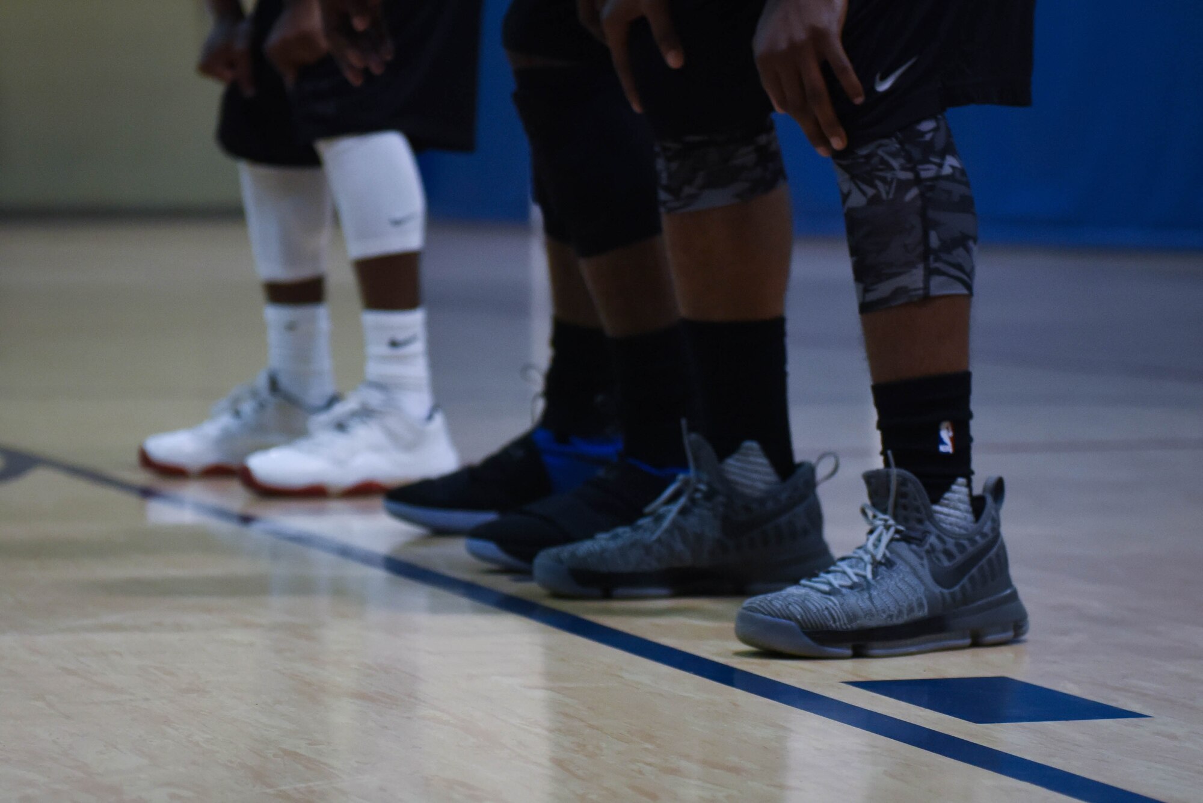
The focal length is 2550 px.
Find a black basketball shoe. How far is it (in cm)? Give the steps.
Location: (501, 480)
Opposite edges: (391, 513), (619, 441)
Apparent span = √((619 − 391)² + (513 − 441)²) = 239 px
Real span ≈ 27.6 cm
Depth = focal length × real span ÷ apparent span = 2550 × 27.6 ÷ 239 = 294.5 cm
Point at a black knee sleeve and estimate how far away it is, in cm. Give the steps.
Location: (588, 156)
Opposite edges: (554, 67), (619, 245)
Apparent span = √((619 − 554)² + (245 − 67)²) = 189 px
Real span ≈ 20.6 cm
Depth = focal length × real span ÷ apparent span = 2550 × 20.6 ÷ 189 = 277.9 cm
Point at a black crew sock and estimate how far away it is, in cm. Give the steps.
Location: (742, 386)
Opposite edges: (723, 321), (778, 475)
Apparent span = √((778 − 723)² + (475 − 321)²) = 164 px
Real span ≈ 16.4 cm
Depth = focal length × real span ÷ apparent span = 2550 × 16.4 ÷ 164 = 255.0 cm
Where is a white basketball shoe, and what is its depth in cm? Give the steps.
Location: (355, 450)
Opposite edges: (239, 474), (446, 430)
Apparent span = √((446 − 239)² + (474 − 430)²) = 212 px
Real span ≈ 26.5 cm
Depth = focal length × real span ÷ apparent span = 2550 × 26.5 ÷ 212 = 318.8 cm
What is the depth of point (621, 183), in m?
2.734
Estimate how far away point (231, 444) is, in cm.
339.5
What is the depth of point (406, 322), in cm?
321.6
